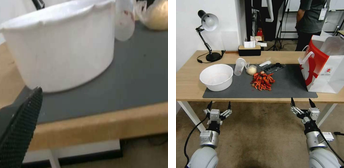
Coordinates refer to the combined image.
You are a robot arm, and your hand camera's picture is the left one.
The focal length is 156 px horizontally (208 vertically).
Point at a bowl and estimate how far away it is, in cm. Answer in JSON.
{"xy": [63, 42], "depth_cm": 22.0}
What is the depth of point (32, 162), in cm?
117.9
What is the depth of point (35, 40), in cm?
21.8
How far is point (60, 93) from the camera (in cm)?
25.7
